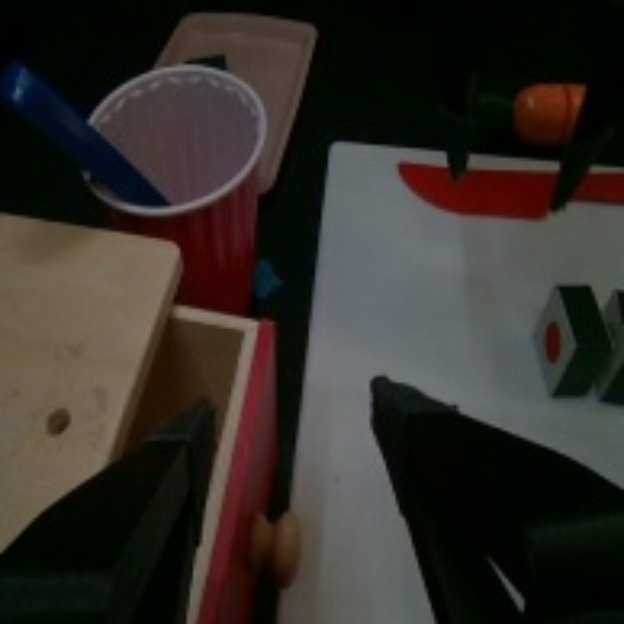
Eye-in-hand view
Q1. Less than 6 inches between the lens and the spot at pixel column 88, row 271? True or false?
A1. false

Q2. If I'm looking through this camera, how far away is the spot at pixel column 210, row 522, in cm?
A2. approx. 14.9 centimeters

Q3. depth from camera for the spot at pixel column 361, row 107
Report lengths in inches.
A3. approx. 16.6 inches

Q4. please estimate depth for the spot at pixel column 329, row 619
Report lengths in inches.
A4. approx. 8.8 inches

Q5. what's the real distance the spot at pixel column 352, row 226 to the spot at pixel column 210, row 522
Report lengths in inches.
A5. approx. 9.0 inches

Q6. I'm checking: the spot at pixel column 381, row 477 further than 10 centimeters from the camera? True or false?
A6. true

